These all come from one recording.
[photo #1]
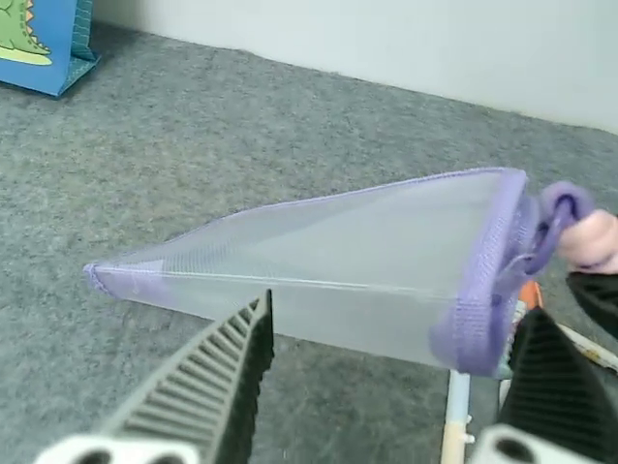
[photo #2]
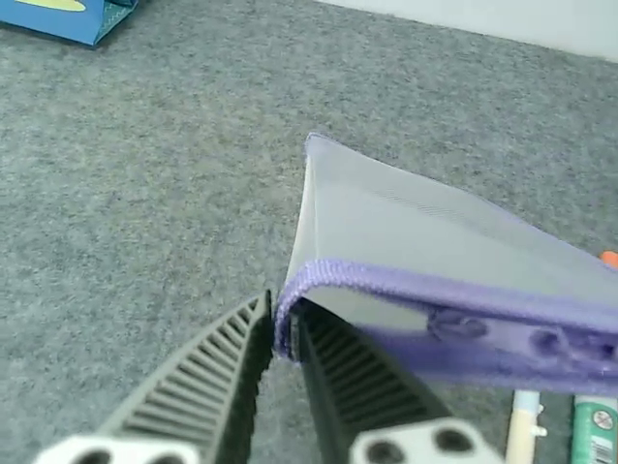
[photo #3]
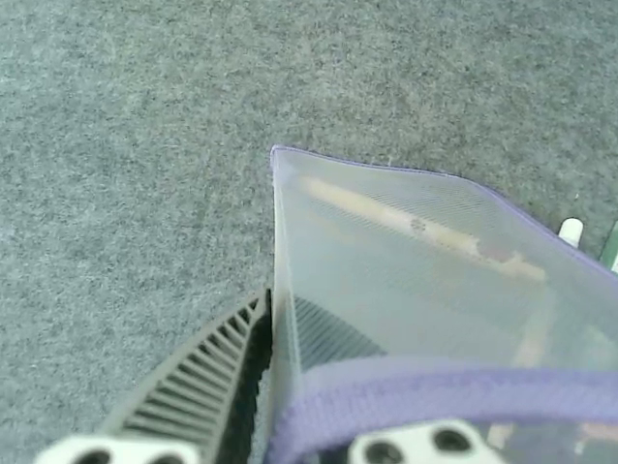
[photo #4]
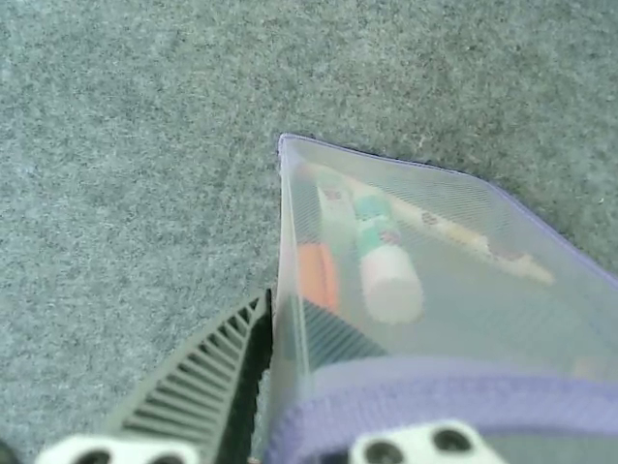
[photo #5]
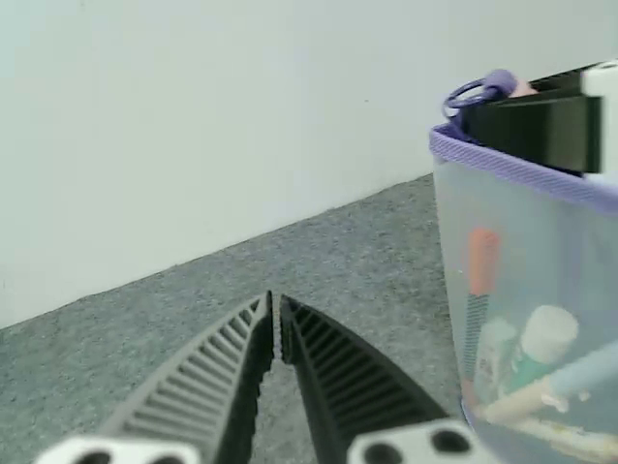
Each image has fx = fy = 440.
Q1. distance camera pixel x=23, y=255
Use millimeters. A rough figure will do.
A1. 485 millimeters

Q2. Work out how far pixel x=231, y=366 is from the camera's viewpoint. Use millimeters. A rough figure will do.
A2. 96 millimeters

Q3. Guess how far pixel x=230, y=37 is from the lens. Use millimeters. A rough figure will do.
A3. 452 millimeters

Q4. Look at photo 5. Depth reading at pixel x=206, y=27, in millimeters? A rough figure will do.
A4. 440 millimeters

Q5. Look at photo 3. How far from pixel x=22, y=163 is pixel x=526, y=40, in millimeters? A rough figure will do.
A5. 285 millimeters

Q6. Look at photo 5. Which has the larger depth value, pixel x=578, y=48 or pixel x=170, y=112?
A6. Pixel x=578, y=48

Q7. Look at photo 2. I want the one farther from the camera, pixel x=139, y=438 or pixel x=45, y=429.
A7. Pixel x=45, y=429

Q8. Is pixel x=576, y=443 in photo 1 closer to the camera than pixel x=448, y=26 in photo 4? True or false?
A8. True

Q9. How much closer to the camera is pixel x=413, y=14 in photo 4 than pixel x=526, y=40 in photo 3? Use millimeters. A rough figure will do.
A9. 34 millimeters

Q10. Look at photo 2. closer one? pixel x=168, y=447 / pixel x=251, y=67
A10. Pixel x=168, y=447

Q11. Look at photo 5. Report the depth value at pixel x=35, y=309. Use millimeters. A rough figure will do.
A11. 522 millimeters

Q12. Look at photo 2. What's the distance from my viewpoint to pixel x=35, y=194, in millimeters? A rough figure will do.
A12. 225 millimeters

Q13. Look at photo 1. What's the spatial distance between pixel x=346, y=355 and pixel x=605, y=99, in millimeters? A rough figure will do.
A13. 460 millimeters

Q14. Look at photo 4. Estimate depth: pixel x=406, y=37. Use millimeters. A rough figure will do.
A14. 225 millimeters

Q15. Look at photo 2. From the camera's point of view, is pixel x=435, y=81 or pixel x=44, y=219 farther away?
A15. Pixel x=435, y=81

